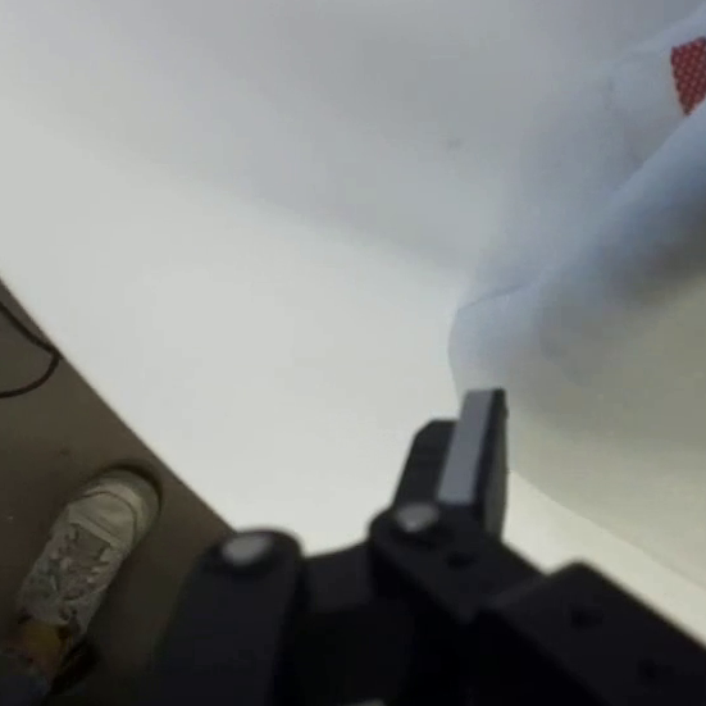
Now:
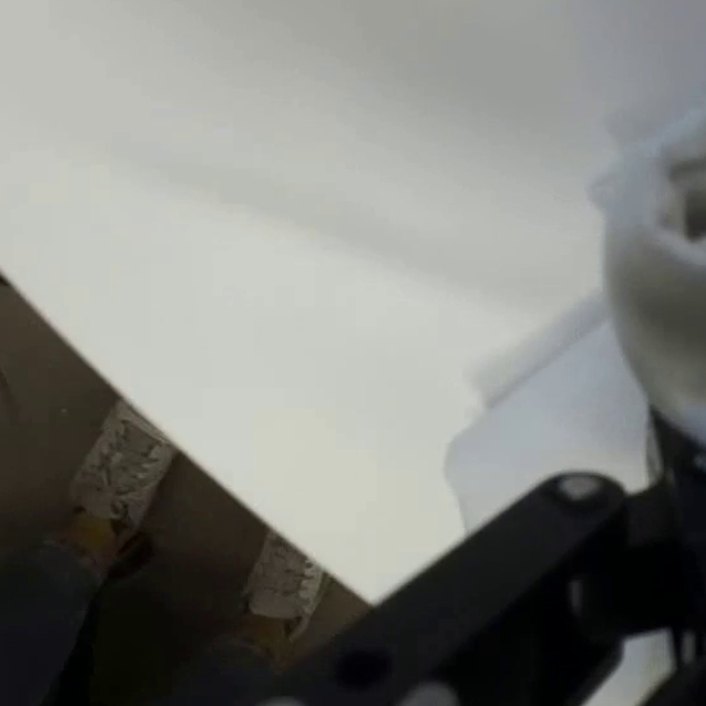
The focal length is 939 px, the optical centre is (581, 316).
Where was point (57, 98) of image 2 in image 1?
[133, 236]
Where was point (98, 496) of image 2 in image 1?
[46, 603]
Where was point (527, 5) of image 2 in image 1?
[492, 164]
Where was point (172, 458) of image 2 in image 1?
[122, 560]
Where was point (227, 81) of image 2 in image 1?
[267, 221]
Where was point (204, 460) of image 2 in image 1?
[232, 520]
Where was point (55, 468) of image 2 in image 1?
out of view
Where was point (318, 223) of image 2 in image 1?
[333, 325]
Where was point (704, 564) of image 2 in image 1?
on the gripper
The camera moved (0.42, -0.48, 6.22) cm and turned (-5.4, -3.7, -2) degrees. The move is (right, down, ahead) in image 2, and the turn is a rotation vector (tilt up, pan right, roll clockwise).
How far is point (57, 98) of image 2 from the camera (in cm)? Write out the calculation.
Same point in image 1: (133, 236)
Lens distortion: small
Corrected for the turn = (133, 236) rotated by (5.4, 3.7, 2) degrees = (205, 135)
Shift in x = 205 - 57 = 148 px
Pixels from centre = 205 - 581 = -376 px
Depth = (focal length × move right - pixels from centre × move ahead) / shift = (939 × 0.42 - (-376) × 6.22) / 148 = (394.38 - (-2338.72)) / 148 = 2733.1 / 148 = 18.5 cm
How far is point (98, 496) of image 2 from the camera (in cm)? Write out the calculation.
Same point in image 1: (46, 603)
Lens distortion: small
Corrected for the turn = (46, 603) rotated by (5.4, 3.7, 2) degrees = (127, 484)
Shift in x = 127 - 98 = 29 px
Pixels from centre = 127 - 581 = -454 px
Depth = (focal length × move right - pixels from centre × move ahead) / shift = (939 × 0.42 - (-454) × 6.22) / 29 = (394.38 - (-2823.88)) / 29 = 3218.26 / 29 = 111.0 cm
